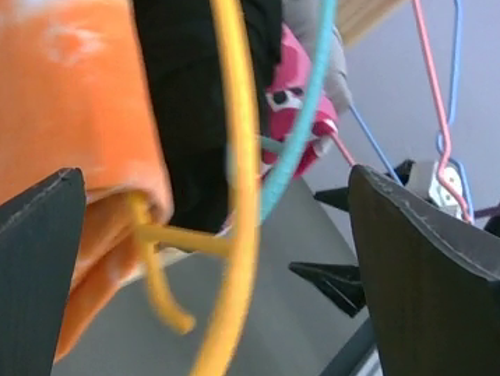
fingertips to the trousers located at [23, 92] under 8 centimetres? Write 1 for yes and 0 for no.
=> 0
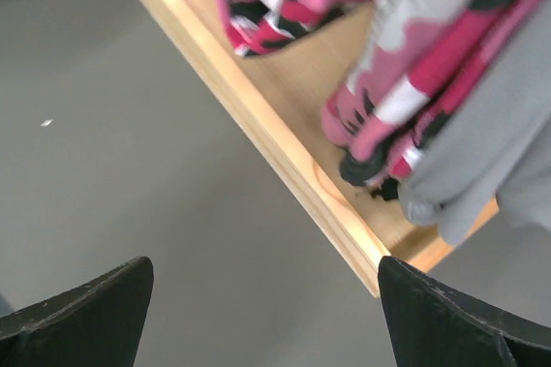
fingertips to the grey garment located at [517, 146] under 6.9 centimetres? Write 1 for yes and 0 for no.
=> 0
